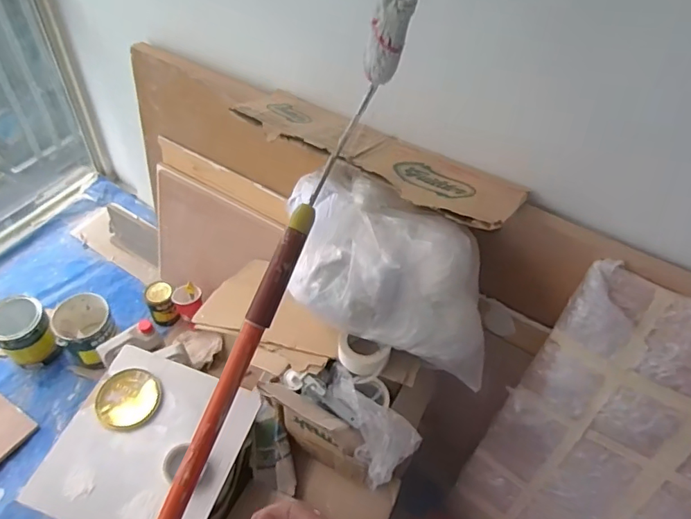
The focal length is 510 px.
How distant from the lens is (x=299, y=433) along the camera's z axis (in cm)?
126.8

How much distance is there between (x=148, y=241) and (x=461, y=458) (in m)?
1.361

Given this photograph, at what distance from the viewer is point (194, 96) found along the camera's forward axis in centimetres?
149.1

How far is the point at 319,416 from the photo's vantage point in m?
1.010

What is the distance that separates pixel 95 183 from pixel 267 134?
4.650 feet

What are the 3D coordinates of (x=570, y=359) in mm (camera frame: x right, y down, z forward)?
(470, 211, 1106)

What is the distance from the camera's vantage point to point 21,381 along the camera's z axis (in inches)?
63.51

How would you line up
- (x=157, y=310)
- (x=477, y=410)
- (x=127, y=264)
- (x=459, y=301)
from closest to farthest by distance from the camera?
1. (x=459, y=301)
2. (x=477, y=410)
3. (x=157, y=310)
4. (x=127, y=264)

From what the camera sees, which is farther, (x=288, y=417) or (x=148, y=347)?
(x=148, y=347)

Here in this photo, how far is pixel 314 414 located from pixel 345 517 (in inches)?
17.44

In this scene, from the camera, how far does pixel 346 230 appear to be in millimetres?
1060

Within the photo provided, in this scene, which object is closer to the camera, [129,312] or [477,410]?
[477,410]

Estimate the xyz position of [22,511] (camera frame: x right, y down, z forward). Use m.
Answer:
(-0.902, 0.704, 1.364)

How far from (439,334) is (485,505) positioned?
0.603 m

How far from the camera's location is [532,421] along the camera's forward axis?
3.946 feet

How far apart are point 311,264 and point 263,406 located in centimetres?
54.7

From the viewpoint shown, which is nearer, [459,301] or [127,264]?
[459,301]

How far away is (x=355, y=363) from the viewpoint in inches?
43.04

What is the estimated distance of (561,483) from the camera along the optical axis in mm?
1234

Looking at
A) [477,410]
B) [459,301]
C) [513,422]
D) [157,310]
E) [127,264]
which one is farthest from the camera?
[127,264]

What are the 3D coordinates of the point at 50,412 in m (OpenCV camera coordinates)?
(-0.947, 0.492, 1.576)

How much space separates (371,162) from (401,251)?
7.59 inches

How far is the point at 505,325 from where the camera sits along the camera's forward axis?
1.263 metres
